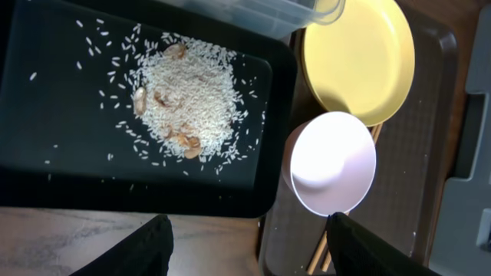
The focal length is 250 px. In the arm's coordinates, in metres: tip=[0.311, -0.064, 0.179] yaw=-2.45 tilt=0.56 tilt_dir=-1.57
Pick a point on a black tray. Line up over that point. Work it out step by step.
Black tray: at (62, 153)
Going straight down, the gripper lands at: (181, 163)
Offset right in the picture ≈ -0.108 m
Offset up in the picture ≈ 0.013 m
Picture right, in the arm's axes = (cos(yaw), sin(yaw)) = (cos(-2.45), sin(-2.45)) = (-0.770, -0.638)
Picture up, in the arm's axes = (-sin(yaw), cos(yaw)) = (0.638, -0.770)
Move = offset right × picture right + offset up × picture up = -0.108 × (-0.770, -0.638) + 0.013 × (0.638, -0.770) = (0.091, 0.059) m
Target = tip + move = (0.311, -0.064) + (0.091, 0.059) = (0.402, -0.005) m
Length of the move = √(0.091² + 0.059²) = 0.108 m
Already lined up (within 0.02 m)? 0.108 ≥ 0.02, so no
